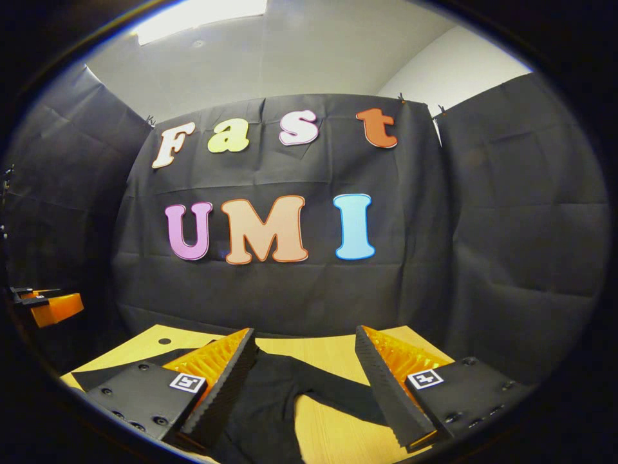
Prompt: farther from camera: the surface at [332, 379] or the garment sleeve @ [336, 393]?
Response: the surface at [332, 379]

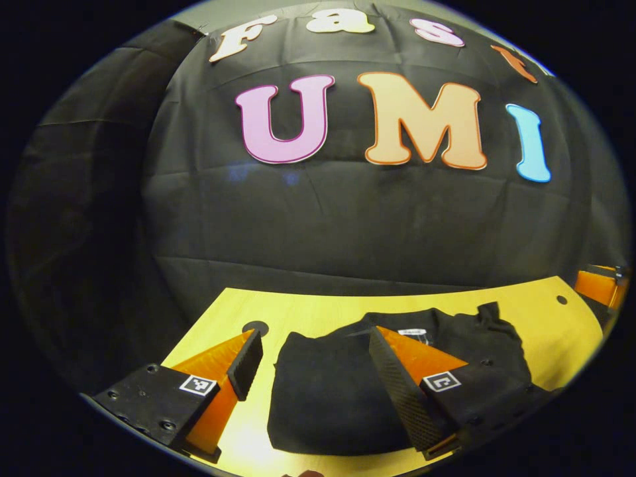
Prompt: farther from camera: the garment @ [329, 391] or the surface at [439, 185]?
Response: the surface at [439, 185]

